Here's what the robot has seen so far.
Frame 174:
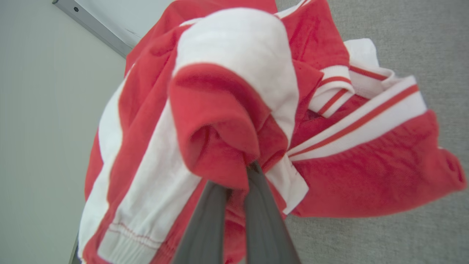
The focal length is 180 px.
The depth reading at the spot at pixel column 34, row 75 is 34.5 cm.
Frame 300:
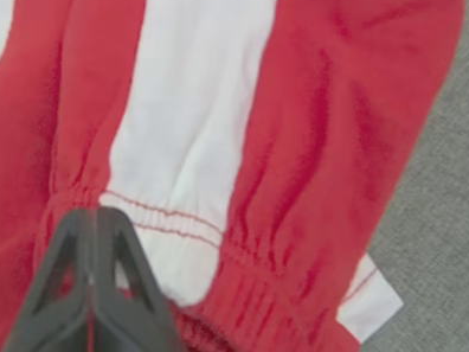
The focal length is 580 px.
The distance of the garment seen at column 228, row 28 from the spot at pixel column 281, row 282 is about 5.3 cm.
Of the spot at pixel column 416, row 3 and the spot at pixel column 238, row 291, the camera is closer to the spot at pixel column 238, row 291.
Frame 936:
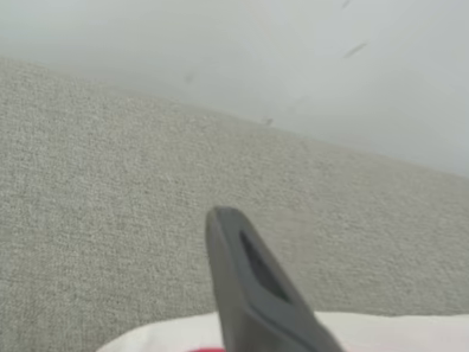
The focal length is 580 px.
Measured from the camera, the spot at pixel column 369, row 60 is 50.9 cm away.
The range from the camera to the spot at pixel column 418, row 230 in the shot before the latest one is 19.0 cm.
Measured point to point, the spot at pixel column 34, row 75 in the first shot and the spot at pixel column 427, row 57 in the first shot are 58.9 cm apart.
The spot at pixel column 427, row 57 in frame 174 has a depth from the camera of 11.3 cm.
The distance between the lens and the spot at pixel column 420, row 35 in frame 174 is 11.9 cm.
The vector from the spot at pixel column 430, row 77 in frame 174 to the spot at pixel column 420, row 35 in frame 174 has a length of 3.5 cm.
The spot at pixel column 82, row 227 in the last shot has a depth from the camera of 20.5 cm.
